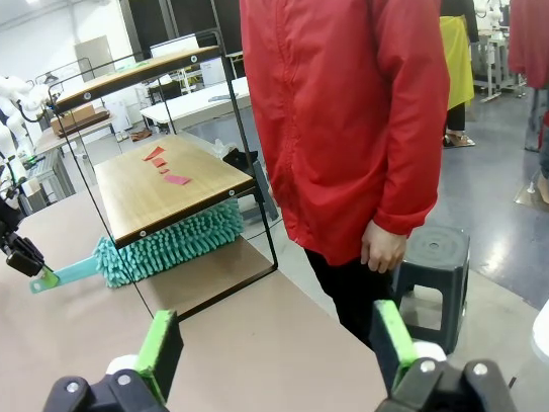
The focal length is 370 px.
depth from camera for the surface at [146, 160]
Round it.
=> 68 cm
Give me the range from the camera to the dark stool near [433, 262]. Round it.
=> 108 cm
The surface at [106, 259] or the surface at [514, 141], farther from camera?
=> the surface at [514, 141]
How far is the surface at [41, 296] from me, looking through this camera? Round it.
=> 62 cm
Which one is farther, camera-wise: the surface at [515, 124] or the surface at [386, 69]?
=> the surface at [515, 124]
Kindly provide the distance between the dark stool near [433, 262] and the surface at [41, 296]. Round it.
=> 109 cm
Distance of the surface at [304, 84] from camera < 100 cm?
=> yes
